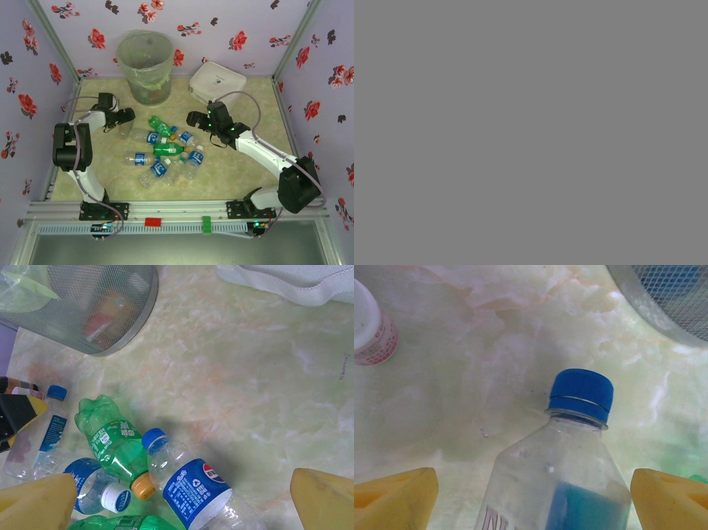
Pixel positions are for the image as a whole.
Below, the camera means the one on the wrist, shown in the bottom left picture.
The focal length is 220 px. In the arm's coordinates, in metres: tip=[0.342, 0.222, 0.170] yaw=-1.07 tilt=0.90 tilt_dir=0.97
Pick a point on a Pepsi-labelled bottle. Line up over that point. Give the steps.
Pepsi-labelled bottle: at (193, 486)
Going straight down, the gripper lands at: (259, 476)
Error right in the image ≈ -0.047 m
Error up in the image ≈ -0.007 m
Image right, in the arm's axes = (cos(yaw), sin(yaw)) = (cos(-1.07), sin(-1.07)) = (0.480, -0.877)
Image up, in the arm's axes = (-sin(yaw), cos(yaw)) = (0.877, 0.480)
Move = error right · image right + error up · image up = -0.047 · (0.480, -0.877) + (-0.007) · (0.877, 0.480) = (-0.029, 0.038) m
New position = tip + move = (0.342, 0.222) + (-0.029, 0.038) = (0.313, 0.260) m
Length of the move = √((-0.029)² + 0.038²) = 0.048 m
Already lined up (within 0.02 m)? 0.048 ≥ 0.02, so no
